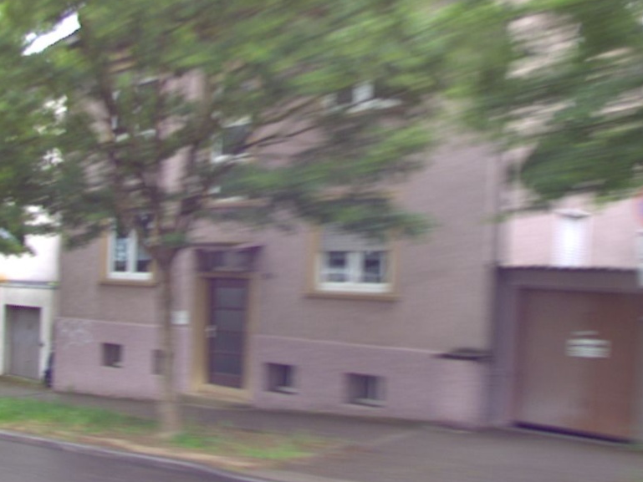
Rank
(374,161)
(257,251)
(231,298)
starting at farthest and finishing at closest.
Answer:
(231,298) → (257,251) → (374,161)

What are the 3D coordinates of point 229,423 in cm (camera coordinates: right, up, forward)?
(-141, -273, 1258)

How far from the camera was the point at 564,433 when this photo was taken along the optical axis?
1241 centimetres

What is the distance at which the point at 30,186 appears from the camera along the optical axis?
525 inches

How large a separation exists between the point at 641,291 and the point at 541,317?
4.91 ft

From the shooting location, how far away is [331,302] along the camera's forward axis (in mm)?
14527

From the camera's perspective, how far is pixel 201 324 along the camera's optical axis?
54.1ft

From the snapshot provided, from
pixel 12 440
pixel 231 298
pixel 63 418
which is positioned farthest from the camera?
pixel 231 298

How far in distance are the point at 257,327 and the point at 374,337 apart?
2664mm

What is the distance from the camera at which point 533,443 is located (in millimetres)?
10898

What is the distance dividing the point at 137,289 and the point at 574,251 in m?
8.97

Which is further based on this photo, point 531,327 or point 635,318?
point 531,327

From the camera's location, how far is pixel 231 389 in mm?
16061

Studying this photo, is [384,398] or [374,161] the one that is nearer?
[374,161]

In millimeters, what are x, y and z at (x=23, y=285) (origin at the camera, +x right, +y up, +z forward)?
(-9466, -1376, 26029)

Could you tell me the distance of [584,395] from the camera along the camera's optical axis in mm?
12082

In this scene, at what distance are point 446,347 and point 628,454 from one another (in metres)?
3.52

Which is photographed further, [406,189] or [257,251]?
[257,251]

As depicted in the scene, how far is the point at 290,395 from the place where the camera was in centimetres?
1503

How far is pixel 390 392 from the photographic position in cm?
1502

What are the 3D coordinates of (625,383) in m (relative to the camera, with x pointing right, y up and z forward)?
(4.20, -1.93, 11.69)

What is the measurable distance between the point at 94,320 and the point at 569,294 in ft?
35.7

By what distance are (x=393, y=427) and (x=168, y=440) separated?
3.47m
